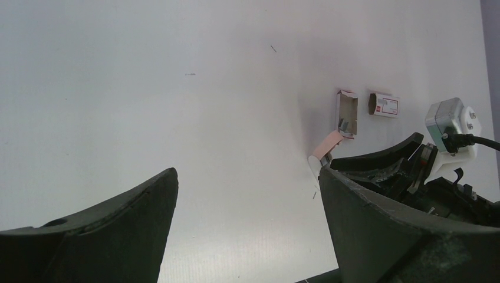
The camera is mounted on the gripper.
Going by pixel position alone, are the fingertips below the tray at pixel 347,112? Yes
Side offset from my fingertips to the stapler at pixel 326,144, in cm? Right 10.4 centimetres
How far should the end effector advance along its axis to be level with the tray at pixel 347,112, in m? 0.233 metres
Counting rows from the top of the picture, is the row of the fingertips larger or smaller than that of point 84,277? Smaller
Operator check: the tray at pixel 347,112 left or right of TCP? Right
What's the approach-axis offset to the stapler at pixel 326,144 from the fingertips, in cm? 13.5 centimetres
